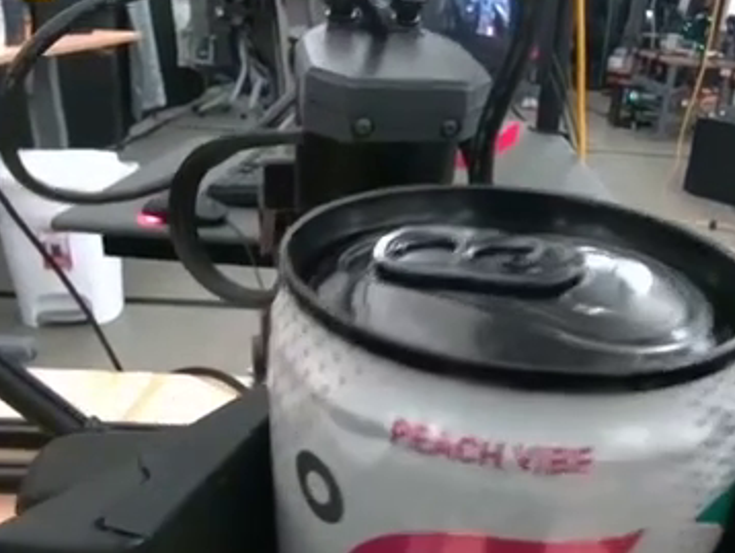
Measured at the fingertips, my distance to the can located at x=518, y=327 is 3.8 cm.
